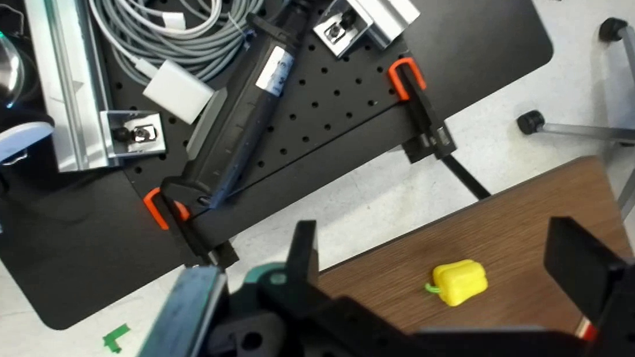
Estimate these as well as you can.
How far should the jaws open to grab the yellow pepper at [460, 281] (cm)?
About 6.6cm.
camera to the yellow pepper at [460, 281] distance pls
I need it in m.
About 0.494m.
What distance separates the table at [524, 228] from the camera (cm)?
About 54.6cm.
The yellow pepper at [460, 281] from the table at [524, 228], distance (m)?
About 0.122m.
